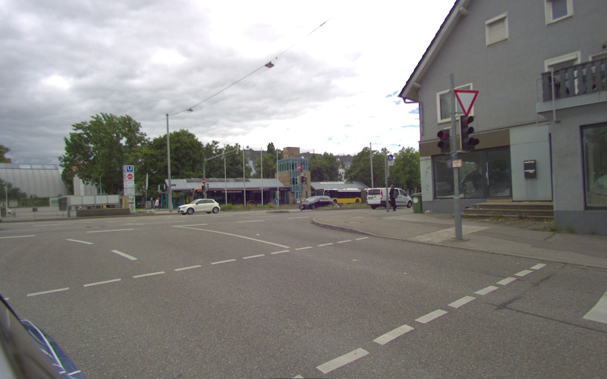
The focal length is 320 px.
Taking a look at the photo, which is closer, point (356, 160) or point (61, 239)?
point (61, 239)

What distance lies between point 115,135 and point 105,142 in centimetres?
744

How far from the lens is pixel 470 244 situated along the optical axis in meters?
7.27

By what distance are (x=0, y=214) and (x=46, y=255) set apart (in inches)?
1022

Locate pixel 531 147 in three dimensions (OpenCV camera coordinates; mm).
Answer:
(9183, -1584, 12460)

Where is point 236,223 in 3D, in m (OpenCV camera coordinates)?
(-2.74, 1.48, 13.86)

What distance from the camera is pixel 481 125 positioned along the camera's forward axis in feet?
45.5

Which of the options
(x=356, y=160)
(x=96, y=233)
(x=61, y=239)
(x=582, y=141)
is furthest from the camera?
(x=356, y=160)

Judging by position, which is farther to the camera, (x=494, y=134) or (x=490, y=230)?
(x=494, y=134)

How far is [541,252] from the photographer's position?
6153 mm

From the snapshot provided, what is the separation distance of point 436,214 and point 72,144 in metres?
75.6

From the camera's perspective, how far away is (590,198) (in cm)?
821

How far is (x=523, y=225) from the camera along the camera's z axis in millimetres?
9579

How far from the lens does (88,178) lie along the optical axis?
69.0 m

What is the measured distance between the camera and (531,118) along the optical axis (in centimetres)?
1247

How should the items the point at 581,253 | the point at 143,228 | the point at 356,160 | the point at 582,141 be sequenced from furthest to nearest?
the point at 356,160 → the point at 143,228 → the point at 582,141 → the point at 581,253

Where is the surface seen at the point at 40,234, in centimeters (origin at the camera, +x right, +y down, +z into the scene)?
(-850, 147, 1040)

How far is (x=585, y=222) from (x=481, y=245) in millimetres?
3594

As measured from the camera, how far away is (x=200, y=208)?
29.4 m

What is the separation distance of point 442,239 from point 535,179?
7.53 metres

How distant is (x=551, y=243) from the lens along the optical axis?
22.9 feet

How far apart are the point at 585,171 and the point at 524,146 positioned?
4.77 m

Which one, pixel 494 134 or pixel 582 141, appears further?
pixel 494 134
